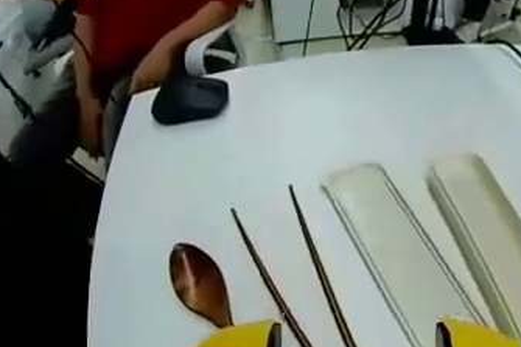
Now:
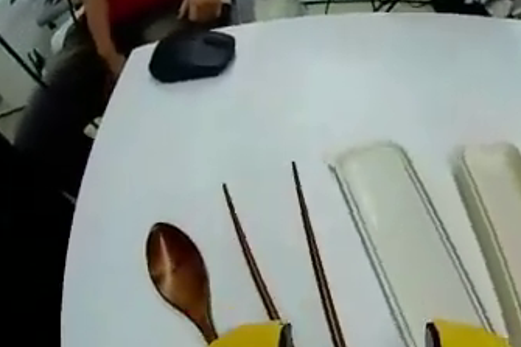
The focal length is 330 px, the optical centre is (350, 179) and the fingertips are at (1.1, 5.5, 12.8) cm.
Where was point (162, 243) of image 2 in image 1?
[185, 260]
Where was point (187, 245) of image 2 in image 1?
[206, 261]
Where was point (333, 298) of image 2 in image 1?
[336, 296]
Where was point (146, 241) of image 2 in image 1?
[169, 260]
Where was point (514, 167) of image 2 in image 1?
[479, 174]
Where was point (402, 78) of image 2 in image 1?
[377, 108]
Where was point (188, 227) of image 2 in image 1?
[206, 246]
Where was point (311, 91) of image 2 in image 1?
[299, 125]
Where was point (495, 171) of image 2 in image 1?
[463, 179]
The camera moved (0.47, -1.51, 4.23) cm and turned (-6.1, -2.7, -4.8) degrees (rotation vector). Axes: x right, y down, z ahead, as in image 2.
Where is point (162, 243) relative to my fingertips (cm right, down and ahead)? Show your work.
In image 1: (185, 260)
Lens distortion: too large to triangulate
Depth by eye ≈ 18.7 cm
Right of the camera ≈ -12.3 cm
Down from the camera ≈ 4.2 cm
From the fingertips = (right, down, depth) - fingertips = (-12.3, 4.2, 18.7) - (1.1, 5.5, 12.8) = (-13.4, -1.3, 5.9) cm
Is that point where the fingertips would close? no
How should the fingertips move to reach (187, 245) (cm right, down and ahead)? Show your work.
In image 1: (206, 261)
Lens distortion: noticeable, but triangulation still works here
With the camera's turn undone = (206, 261) rotated by (6.1, 2.7, 4.8) degrees = (222, 212)
Disparity in x = 222 - 187 = 35 px
Pixels from centre = 222 - 350 = -128 px
Depth = (focal length * move right - pixels from centre * move ahead) / disparity = (330 * 0.47 - (-128) * 4.23) / 35 = (155.1 - (-541.44)) / 35 = 696.54 / 35 = 19.9 cm
Right of the camera ≈ -11.0 cm
Down from the camera ≈ 4.4 cm
From the fingertips = (right, down, depth) - fingertips = (-11.0, 4.4, 19.9) - (1.1, 5.5, 12.8) = (-12.1, -1.1, 7.1) cm
Is that point where the fingertips would close? no
